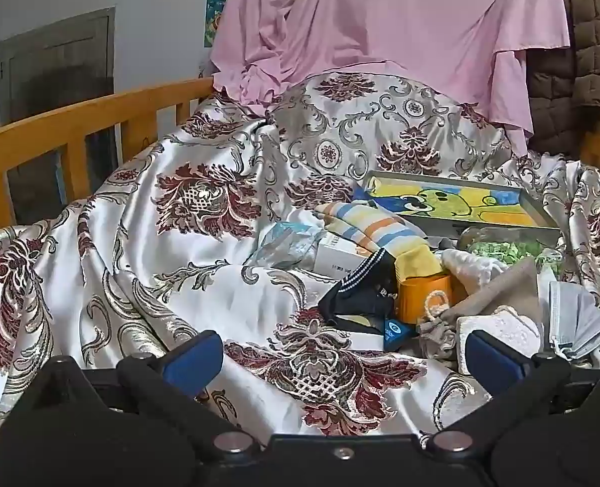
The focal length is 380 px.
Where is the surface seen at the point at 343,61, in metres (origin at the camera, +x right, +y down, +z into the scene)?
(0.139, -0.638, 1.205)

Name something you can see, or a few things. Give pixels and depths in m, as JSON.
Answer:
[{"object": "dark navy garment", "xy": [360, 297], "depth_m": 0.390}, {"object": "floral satin bedspread", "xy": [179, 279], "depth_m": 0.364}, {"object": "wooden bed rail", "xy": [64, 134], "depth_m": 0.475}]

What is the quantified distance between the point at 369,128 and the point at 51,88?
1.674 metres

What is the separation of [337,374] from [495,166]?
81.4cm

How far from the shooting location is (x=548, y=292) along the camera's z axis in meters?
0.373

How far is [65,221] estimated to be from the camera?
0.374 m

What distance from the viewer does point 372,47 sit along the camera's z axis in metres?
1.158

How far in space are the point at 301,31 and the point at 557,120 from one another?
2.961ft

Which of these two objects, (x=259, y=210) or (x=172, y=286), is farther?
(x=259, y=210)

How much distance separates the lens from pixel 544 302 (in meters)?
0.352

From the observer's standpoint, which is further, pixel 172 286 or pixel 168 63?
pixel 168 63

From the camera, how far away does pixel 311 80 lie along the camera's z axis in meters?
1.035

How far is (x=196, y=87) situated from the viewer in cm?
95.4

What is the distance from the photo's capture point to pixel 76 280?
31.8 cm

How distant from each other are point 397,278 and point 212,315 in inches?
8.26

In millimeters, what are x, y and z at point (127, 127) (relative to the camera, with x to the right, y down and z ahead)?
(-347, -227, 666)

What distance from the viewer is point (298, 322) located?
36.2 cm

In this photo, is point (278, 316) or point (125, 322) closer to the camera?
point (125, 322)
